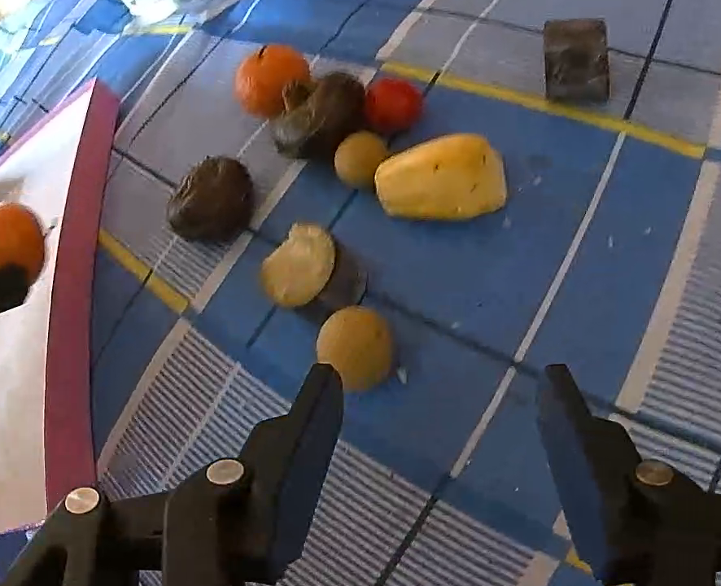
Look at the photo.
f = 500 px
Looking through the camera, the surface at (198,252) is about 23.5 centimeters away.
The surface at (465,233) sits 18.8 centimeters from the camera.
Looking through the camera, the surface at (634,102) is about 17.9 centimeters away.
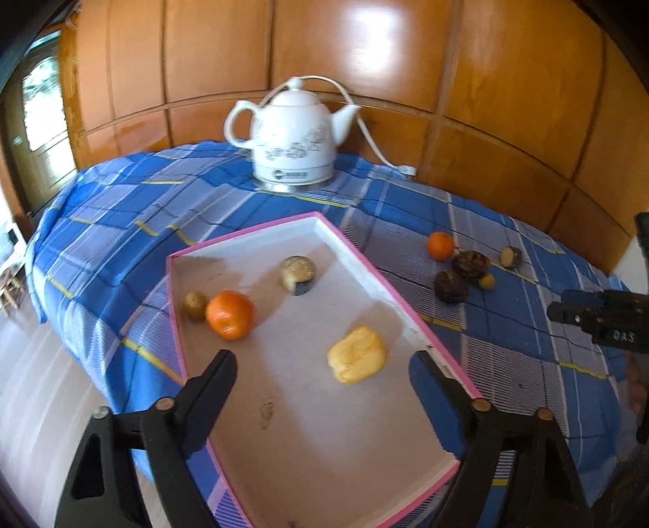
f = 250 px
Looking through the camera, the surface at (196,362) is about 18.8 centimeters away.
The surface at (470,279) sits 28.7 centimeters from the camera.
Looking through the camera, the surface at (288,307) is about 23.8 centimeters away.
